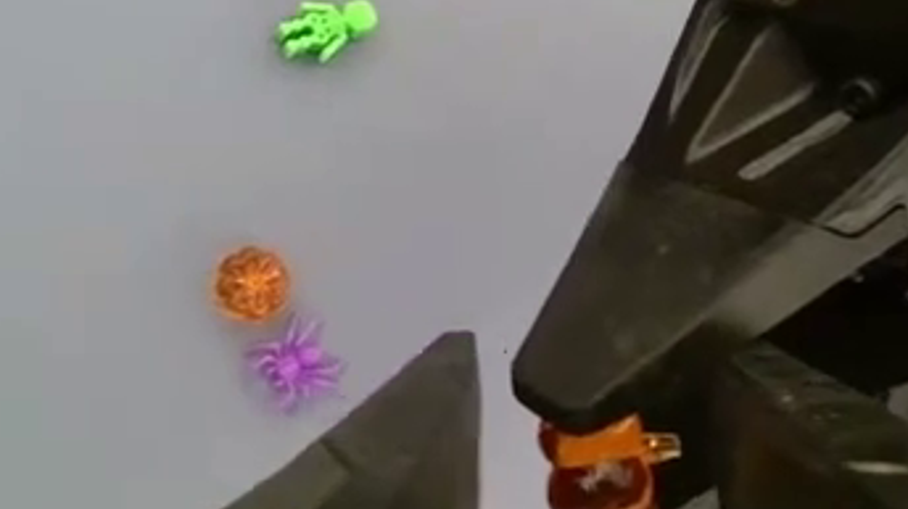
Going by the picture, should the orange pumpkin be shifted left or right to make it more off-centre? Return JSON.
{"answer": "left"}

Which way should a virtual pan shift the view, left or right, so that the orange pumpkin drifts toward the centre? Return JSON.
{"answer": "left"}

